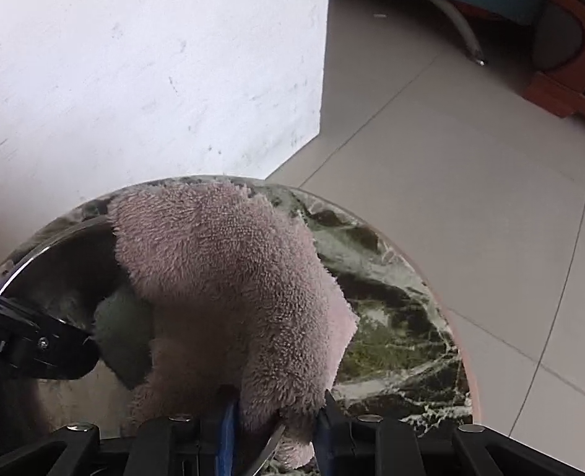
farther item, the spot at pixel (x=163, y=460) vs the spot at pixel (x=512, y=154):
spot at pixel (x=512, y=154)
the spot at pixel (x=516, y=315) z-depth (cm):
83.4
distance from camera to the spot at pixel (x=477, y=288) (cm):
87.2
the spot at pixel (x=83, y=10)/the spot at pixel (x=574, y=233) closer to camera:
spot at pixel (x=83, y=10)
